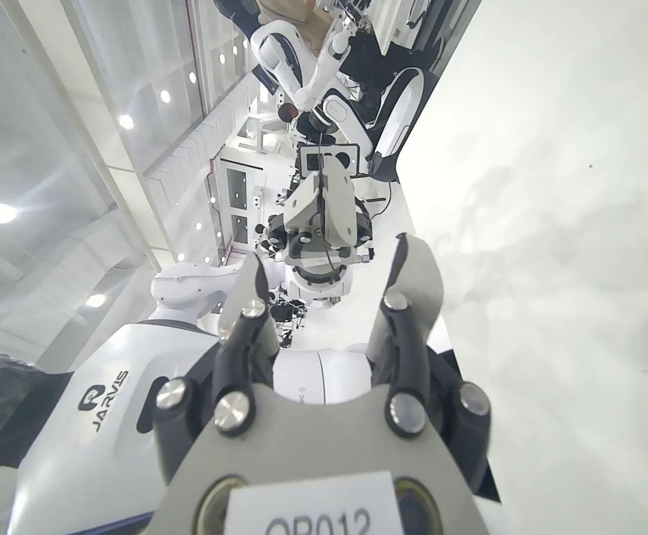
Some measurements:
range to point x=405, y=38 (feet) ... 7
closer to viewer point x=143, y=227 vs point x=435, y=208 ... point x=435, y=208
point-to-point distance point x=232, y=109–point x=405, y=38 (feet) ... 16
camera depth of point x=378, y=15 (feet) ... 4
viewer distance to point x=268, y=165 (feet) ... 19
